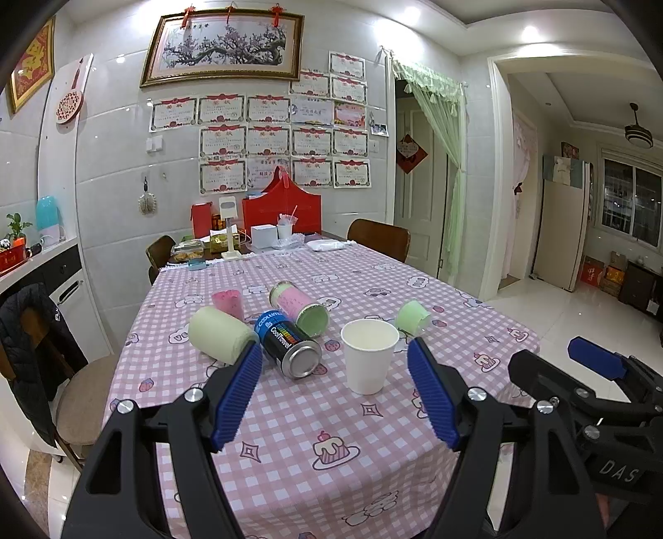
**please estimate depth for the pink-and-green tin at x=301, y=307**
17.1 inches

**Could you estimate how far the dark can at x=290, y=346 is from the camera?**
12.9 inches

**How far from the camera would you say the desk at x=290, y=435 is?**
10.0 inches

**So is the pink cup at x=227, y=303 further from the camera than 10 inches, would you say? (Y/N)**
Y

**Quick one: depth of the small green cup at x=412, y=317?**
17.3 inches

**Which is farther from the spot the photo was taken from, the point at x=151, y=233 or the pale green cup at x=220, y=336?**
the point at x=151, y=233

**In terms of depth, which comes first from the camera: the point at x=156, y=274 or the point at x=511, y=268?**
the point at x=156, y=274

